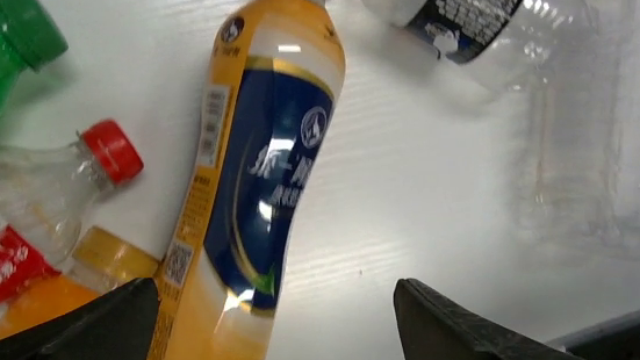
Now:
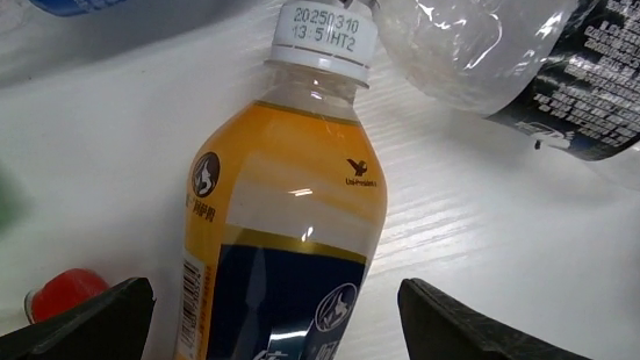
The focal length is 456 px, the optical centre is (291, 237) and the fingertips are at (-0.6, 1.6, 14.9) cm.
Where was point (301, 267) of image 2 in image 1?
[295, 88]
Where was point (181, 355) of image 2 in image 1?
[201, 166]
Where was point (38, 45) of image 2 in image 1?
out of view
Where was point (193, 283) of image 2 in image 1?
[217, 105]
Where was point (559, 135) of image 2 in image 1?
[451, 35]
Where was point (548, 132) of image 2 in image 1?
[445, 33]
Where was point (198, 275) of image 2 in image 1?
[222, 97]
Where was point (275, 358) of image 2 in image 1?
[273, 155]
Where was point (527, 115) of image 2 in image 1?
[432, 17]
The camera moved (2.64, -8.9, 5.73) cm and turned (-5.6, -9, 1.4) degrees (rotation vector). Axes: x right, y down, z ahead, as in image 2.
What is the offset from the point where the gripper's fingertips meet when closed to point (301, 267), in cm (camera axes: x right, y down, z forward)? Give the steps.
In image 1: (295, 88)
Lens distortion: small
With the camera's turn undone = (295, 88) rotated by (5.6, 9, -1.4) degrees = (365, 33)
Parallax in y = 33 - 267 = -234 px
Pixels from centre = 33 - 237 = -204 px
Depth = (focal length × move down - pixels from centre × move ahead) / parallax = (456 × (-8.9) - (-204) × 5.73) / (-234) = (-4058.4 - (-1168.92)) / (-234) = -2889.48 / (-234) = 12.3 cm
Right of the camera = (x - centre x) × depth / focal length = (301 - 291) × 12.3 / 456 = 0.3 cm
Down from the camera = (y - centre y) × depth / focal length = (267 - 237) × 12.3 / 456 = 0.8 cm
Offset = (right, down, depth) - fingertips = (0.3, 0.8, 12.3) - (-0.6, 1.6, 14.9) = (0.9, -0.8, -2.6) cm
Would closing now pinch that exact spot? no
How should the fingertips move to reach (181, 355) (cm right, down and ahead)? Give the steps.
In image 1: (201, 166)
Lens distortion: small
With the camera's turn undone = (201, 166) rotated by (5.6, 9, -1.4) degrees = (271, 123)
Parallax in y = 123 - 355 = -232 px
Pixels from centre = 123 - 237 = -114 px
Depth = (focal length × move down - pixels from centre × move ahead) / parallax = (456 × (-8.9) - (-114) × 5.73) / (-232) = (-4058.4 - (-653.22)) / (-232) = -3405.18 / (-232) = 14.7 cm
Right of the camera = (x - centre x) × depth / focal length = (181 - 291) × 14.7 / 456 = -3.5 cm
Down from the camera = (y - centre y) × depth / focal length = (355 - 237) × 14.7 / 456 = 3.8 cm
Offset = (right, down, depth) - fingertips = (-3.5, 3.8, 14.7) - (-0.6, 1.6, 14.9) = (-2.9, 2.2, -0.2) cm
Would closing now pinch that exact spot? maybe
